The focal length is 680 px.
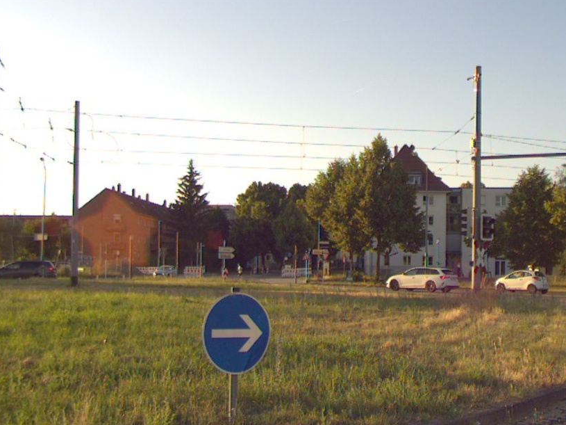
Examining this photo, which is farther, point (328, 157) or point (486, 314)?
point (328, 157)

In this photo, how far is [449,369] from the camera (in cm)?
745

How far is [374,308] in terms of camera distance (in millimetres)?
15537

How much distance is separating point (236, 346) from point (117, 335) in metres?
4.43

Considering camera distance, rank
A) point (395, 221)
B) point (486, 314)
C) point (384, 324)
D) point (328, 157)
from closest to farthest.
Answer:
1. point (384, 324)
2. point (486, 314)
3. point (395, 221)
4. point (328, 157)

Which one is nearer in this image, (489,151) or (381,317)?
(381,317)

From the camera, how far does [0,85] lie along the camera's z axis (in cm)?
2603

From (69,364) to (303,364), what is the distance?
2.39 metres

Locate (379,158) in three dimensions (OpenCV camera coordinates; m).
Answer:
(8.36, -4.43, 58.59)

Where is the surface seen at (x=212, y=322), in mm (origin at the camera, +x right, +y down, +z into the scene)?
(-529, 797, 5156)

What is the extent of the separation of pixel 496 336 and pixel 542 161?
53188 mm

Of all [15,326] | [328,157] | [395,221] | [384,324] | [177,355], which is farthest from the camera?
[328,157]

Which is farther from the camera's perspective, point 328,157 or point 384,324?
point 328,157

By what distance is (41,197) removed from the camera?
6224 centimetres

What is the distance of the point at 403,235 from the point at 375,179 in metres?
4.99

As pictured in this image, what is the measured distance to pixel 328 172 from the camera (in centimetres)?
7032

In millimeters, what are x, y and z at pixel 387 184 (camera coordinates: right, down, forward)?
(8989, -2277, 58313)

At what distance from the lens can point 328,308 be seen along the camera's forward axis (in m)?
15.3

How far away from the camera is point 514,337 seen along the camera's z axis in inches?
421

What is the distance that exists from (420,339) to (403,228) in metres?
46.7

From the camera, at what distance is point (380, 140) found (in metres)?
59.1

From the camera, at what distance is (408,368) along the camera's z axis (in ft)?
23.8

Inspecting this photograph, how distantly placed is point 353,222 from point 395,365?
51096 mm
